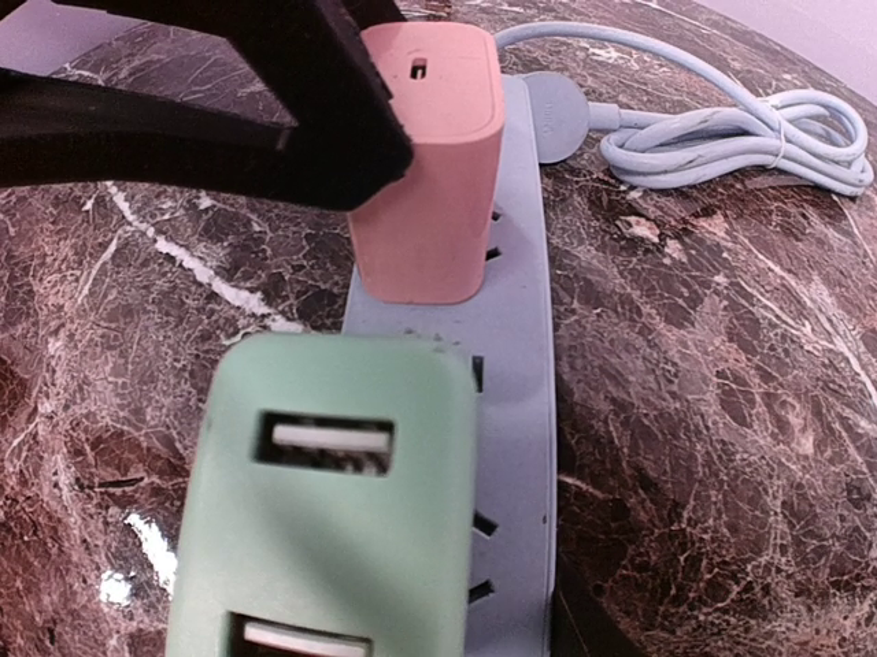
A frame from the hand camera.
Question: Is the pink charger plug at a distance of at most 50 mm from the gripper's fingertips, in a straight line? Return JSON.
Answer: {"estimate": false}

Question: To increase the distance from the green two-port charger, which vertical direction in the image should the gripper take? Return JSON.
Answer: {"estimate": "down"}

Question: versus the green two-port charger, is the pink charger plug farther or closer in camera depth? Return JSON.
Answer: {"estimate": "farther"}

